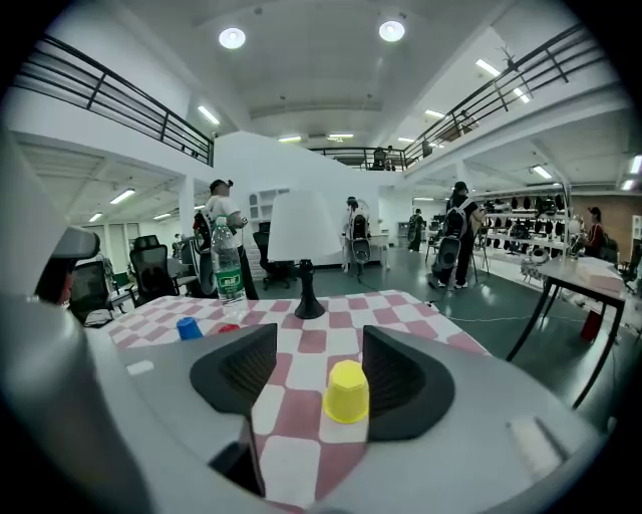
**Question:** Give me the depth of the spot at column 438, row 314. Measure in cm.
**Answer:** Around 34.4 cm.

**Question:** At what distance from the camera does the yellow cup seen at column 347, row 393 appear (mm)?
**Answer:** Around 138 mm.

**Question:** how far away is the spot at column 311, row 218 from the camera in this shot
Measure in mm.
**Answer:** Estimated at 345 mm.

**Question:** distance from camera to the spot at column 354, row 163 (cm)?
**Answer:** It's roughly 417.9 cm from the lens.

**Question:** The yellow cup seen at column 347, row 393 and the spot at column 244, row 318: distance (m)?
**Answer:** I'd say 0.396 m.

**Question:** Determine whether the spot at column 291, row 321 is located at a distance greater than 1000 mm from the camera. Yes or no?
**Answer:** no

